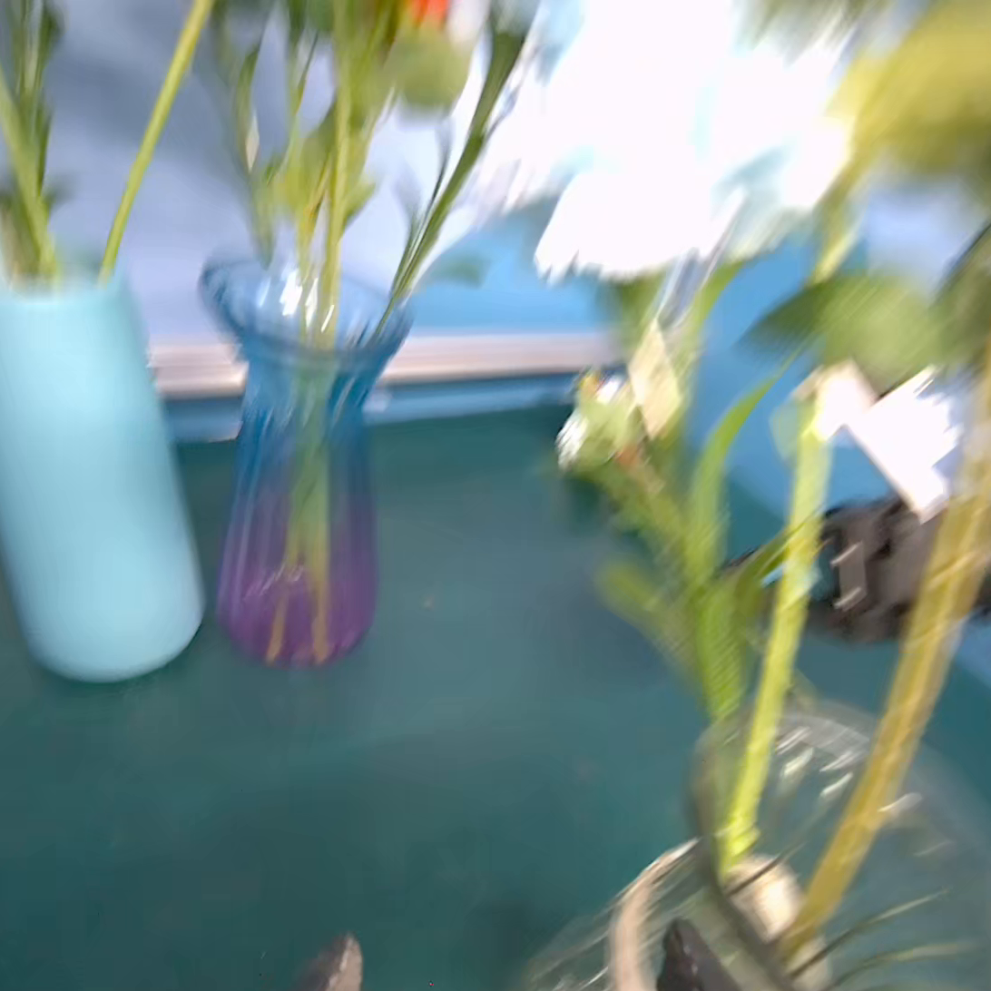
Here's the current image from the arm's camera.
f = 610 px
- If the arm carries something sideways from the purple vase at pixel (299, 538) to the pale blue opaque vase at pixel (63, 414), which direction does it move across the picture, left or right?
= left
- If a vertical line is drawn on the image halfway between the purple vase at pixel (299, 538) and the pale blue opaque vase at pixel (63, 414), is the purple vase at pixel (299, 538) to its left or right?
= right
